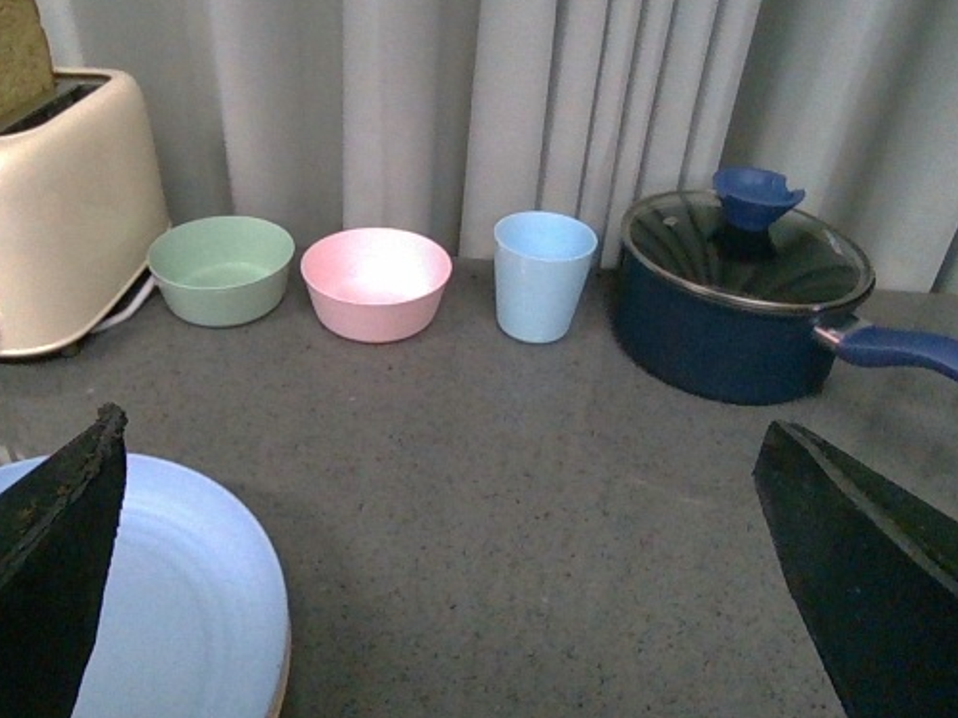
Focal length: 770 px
<question>how much further does the gripper need to advance to be level with the blue lidded pot at (744, 293)
A rough figure will do. Tell me briefly.</question>
<answer>334 millimetres in the pointing direction.</answer>
<question>Is the blue lidded pot at (744, 293) right of the gripper or left of it? Tell me briefly.</question>
<answer>Right for the blue lidded pot at (744, 293).</answer>
